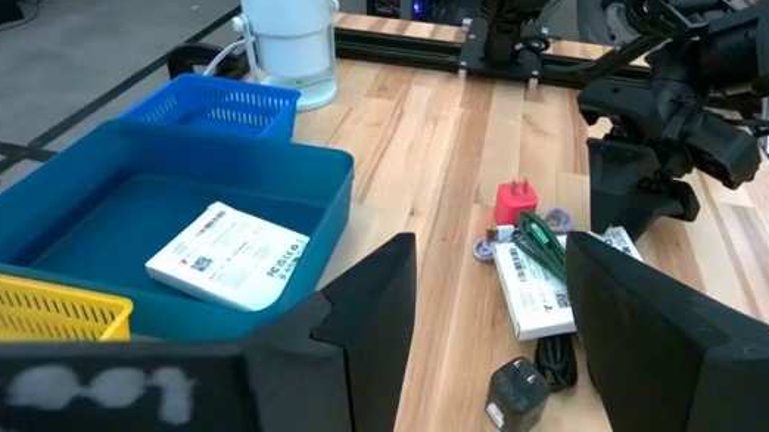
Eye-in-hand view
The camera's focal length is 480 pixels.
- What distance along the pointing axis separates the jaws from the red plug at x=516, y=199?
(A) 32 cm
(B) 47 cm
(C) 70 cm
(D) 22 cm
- A
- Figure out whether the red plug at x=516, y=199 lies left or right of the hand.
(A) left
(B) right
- B
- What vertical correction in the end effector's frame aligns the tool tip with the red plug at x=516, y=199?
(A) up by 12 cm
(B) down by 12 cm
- B
